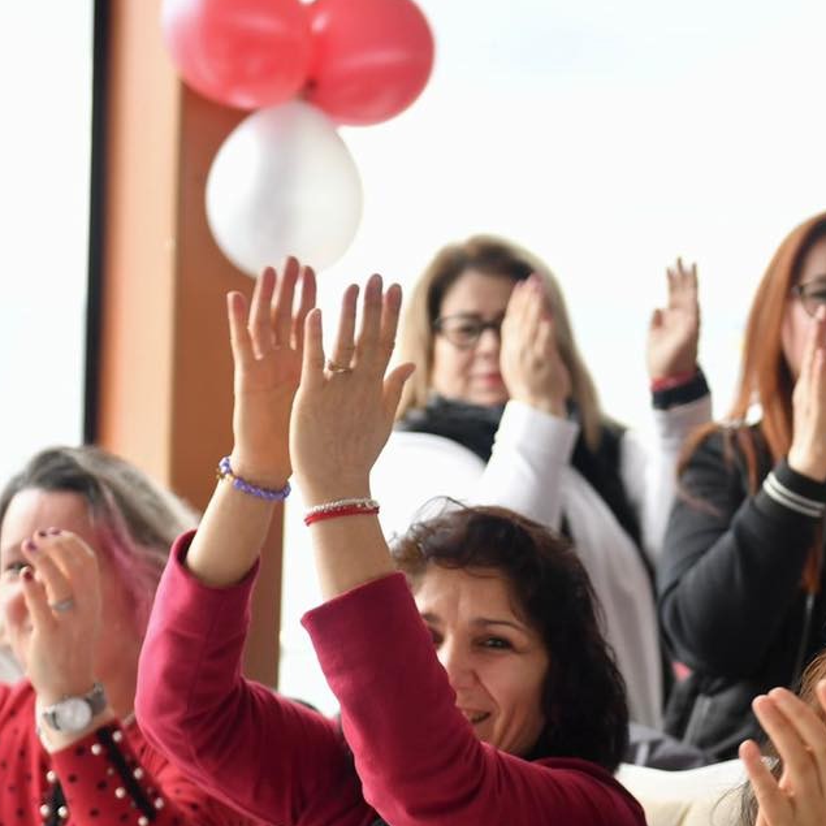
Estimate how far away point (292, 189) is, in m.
3.35
